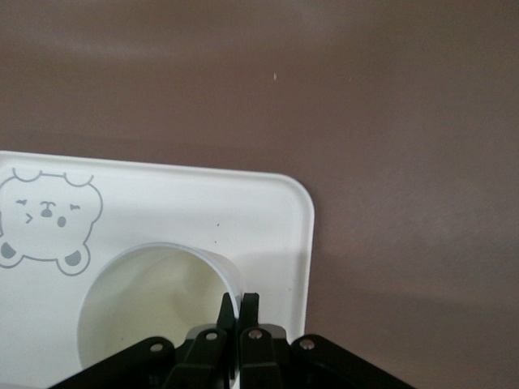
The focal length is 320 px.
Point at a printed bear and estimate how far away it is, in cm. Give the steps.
Pixel: (49, 214)
Edges: (45, 260), (53, 174)
Size in pixels = sqrt((53 - 45)**2 + (260 - 174)**2) = 86 px
Physical size ~ 7.7 cm
Distance from the camera = focal length * physical size / size in pixels = 320 * 7.7 / 86 = 28.7 cm
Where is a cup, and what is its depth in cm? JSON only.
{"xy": [159, 289], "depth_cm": 21.7}
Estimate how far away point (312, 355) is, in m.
0.103
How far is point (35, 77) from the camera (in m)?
0.294
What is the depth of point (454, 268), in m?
0.249
